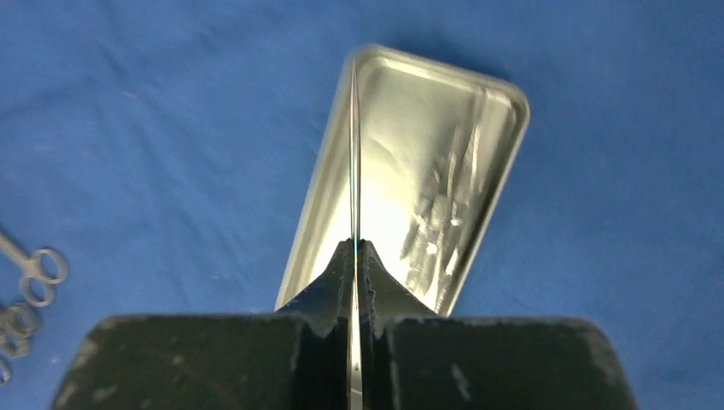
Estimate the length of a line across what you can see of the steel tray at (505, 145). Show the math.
Real size ≈ 10.1 cm
Edge pixels: (313, 172), (489, 223)
Size in the image = √((489 - 313)² + (223 - 172)²) = 183 px
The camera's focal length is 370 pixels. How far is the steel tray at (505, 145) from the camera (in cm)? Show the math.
Distance = focal length × real size / size in the image = 370 × 10.1 / 183 = 20.4 cm
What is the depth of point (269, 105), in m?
0.213
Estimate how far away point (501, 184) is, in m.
0.191
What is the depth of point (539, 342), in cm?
3.2
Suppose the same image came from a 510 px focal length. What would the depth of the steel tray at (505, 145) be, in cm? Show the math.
Distance = focal length × real size / size in the image = 510 × 10.1 / 183 = 28.1 cm
